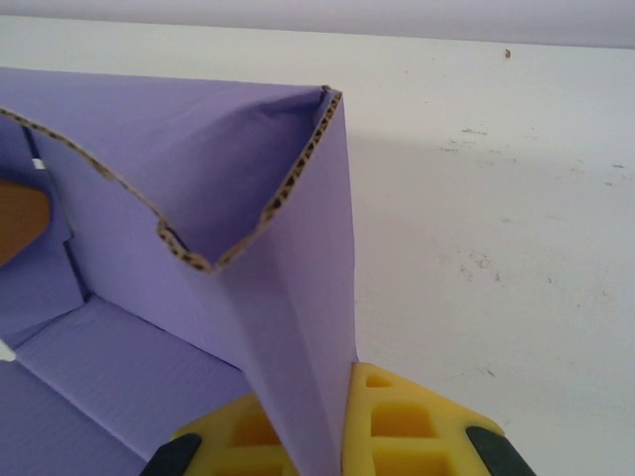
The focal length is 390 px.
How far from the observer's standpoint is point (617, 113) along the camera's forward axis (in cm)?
34.5

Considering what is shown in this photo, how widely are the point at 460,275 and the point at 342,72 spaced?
258mm

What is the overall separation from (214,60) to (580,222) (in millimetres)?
413

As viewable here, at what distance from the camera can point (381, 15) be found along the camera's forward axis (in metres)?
0.43

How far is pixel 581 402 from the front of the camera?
233 millimetres

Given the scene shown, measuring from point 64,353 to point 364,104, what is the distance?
1.079 feet

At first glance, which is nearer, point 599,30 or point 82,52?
point 599,30

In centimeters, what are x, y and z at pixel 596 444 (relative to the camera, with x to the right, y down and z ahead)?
(16.0, 12.0, 22.1)

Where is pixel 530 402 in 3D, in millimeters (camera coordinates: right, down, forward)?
(130, 102, 236)

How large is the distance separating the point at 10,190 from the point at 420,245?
25.1 cm

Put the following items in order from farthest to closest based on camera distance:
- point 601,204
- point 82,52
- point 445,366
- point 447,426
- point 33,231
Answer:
point 82,52, point 601,204, point 445,366, point 33,231, point 447,426

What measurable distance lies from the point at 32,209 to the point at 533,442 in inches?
11.01

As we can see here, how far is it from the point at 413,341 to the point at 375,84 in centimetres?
26.9

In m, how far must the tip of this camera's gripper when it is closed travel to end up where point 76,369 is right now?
0.12

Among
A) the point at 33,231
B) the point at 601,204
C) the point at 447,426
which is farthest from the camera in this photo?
the point at 601,204

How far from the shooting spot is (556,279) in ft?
0.90

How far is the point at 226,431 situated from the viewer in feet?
0.21

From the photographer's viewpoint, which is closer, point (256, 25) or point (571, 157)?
point (571, 157)

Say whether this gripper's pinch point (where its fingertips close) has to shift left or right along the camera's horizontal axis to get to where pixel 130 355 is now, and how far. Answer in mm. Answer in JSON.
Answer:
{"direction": "left", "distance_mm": 83}

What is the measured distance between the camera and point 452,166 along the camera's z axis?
0.34 metres

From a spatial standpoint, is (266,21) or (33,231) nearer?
(33,231)

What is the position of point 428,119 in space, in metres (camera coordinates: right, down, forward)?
(0.104, -0.112, 0.369)

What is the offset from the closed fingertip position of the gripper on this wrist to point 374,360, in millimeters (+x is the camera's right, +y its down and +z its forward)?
(36, 47, 167)

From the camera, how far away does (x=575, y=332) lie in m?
0.25

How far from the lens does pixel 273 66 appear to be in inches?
17.23

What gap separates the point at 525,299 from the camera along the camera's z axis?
269 mm

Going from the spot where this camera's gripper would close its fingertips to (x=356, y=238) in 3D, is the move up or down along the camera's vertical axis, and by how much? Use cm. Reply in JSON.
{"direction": "up", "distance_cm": 3.5}
